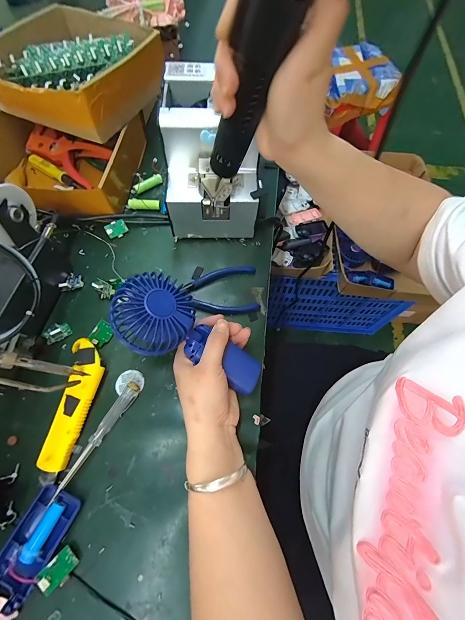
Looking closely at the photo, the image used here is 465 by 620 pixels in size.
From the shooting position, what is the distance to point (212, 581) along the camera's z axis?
0.731ft

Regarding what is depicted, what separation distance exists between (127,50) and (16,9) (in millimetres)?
664

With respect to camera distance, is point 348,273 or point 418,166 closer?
point 348,273

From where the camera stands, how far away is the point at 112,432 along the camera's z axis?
0.31 meters

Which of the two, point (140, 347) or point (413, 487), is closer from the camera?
point (413, 487)

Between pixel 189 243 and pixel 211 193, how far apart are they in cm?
9.1

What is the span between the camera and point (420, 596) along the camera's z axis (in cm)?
16.8

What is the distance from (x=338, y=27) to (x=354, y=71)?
112.9cm

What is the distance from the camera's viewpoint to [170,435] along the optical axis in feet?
1.05

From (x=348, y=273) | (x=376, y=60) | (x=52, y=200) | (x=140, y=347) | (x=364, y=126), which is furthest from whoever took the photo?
(x=364, y=126)

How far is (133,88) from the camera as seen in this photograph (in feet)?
1.32

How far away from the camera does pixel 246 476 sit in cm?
27.3

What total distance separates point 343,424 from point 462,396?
0.498 feet

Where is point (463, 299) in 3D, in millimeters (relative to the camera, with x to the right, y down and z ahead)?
(191, -9, 226)

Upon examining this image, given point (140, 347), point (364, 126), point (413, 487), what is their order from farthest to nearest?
1. point (364, 126)
2. point (140, 347)
3. point (413, 487)

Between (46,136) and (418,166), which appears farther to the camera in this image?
(418,166)

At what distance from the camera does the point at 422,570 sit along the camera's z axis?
176 mm

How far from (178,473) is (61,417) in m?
0.15

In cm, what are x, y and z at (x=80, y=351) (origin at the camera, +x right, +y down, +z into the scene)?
(-18.7, 5.1, 33.5)

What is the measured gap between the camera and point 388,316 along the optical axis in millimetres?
987

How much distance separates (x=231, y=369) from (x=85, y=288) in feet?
0.80

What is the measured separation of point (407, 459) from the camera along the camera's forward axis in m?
0.22

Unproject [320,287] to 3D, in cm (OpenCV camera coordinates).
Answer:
(27.0, -6.9, 83.2)
